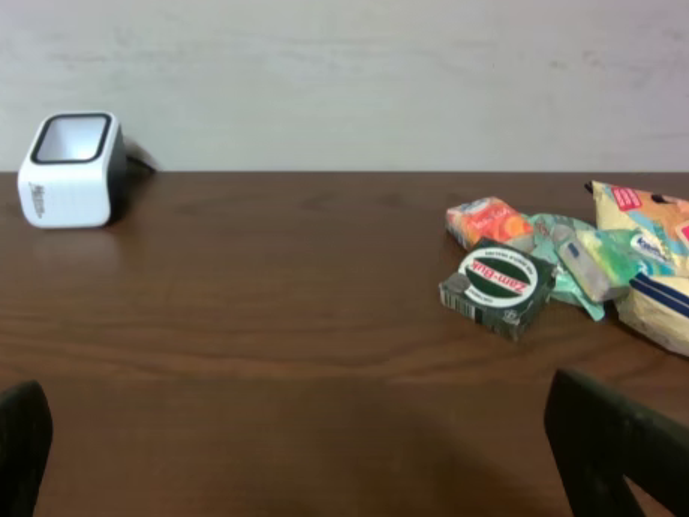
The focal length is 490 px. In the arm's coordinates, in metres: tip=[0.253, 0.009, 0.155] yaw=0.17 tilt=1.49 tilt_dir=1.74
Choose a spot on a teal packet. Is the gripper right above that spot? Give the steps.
Teal packet: at (554, 227)
Where the gripper would land: below the image
Offset right in the image ≈ 0.230 m
Offset up in the image ≈ 0.316 m
Image right, in the arm's axes = (cos(yaw), sin(yaw)) = (cos(0.17), sin(0.17)) = (0.986, 0.169)
Image up, in the arm's axes = (-sin(yaw), cos(yaw)) = (-0.169, 0.986)
Move = offset right · image right + offset up · image up = 0.230 · (0.986, 0.169) + 0.316 · (-0.169, 0.986) = (0.173, 0.350) m
Goal = tip + move = (0.253, 0.009) + (0.173, 0.350) = (0.426, 0.359) m
Length of the move = √(0.173² + 0.350²) = 0.390 m
Lined up (within 0.02 m)? 0.390 ≥ 0.02, so no
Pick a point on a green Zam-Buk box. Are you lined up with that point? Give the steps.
Green Zam-Buk box: at (498, 289)
Where the gripper would land: below the image
Offset right in the image ≈ 0.149 m
Offset up in the image ≈ 0.230 m
Image right, in the arm's axes = (cos(yaw), sin(yaw)) = (cos(0.17), sin(0.17)) = (0.986, 0.169)
Image up, in the arm's axes = (-sin(yaw), cos(yaw)) = (-0.169, 0.986)
Move = offset right · image right + offset up · image up = 0.149 · (0.986, 0.169) + 0.230 · (-0.169, 0.986) = (0.108, 0.252) m
Goal = tip + move = (0.253, 0.009) + (0.108, 0.252) = (0.361, 0.261) m
Length of the move = √(0.108² + 0.252²) = 0.274 m
Lined up (within 0.02 m)? 0.274 ≥ 0.02, so no
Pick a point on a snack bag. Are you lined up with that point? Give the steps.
Snack bag: at (481, 218)
Where the gripper would land: below the image
Offset right in the image ≈ 0.169 m
Offset up in the image ≈ 0.331 m
Image right, in the arm's axes = (cos(yaw), sin(yaw)) = (cos(0.17), sin(0.17)) = (0.986, 0.169)
Image up, in the arm's axes = (-sin(yaw), cos(yaw)) = (-0.169, 0.986)
Move = offset right · image right + offset up · image up = 0.169 · (0.986, 0.169) + 0.331 · (-0.169, 0.986) = (0.111, 0.355) m
Goal = tip + move = (0.253, 0.009) + (0.111, 0.355) = (0.364, 0.364) m
Length of the move = √(0.111² + 0.355²) = 0.372 m
Lined up (within 0.02 m)? 0.372 ≥ 0.02, so no
